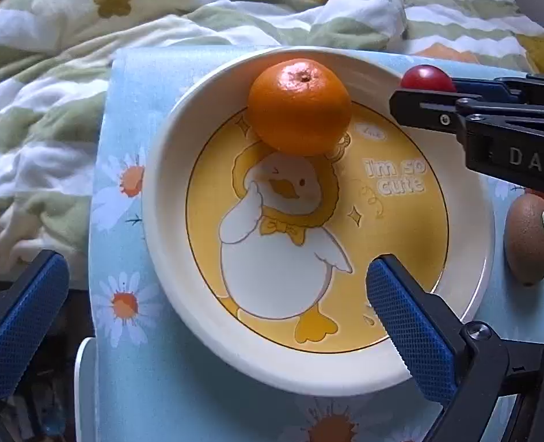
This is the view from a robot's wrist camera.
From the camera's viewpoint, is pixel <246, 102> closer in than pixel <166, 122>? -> No
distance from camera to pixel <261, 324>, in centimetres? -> Its depth is about 17.5 centimeters.
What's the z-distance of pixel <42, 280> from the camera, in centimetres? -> Approximately 8.6 centimeters.
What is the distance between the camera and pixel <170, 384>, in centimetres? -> Approximately 16.3 centimeters.
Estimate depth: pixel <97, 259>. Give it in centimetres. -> Maybe 17.3 centimeters.
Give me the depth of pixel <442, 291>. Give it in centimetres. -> Looks like 19.0 centimeters.
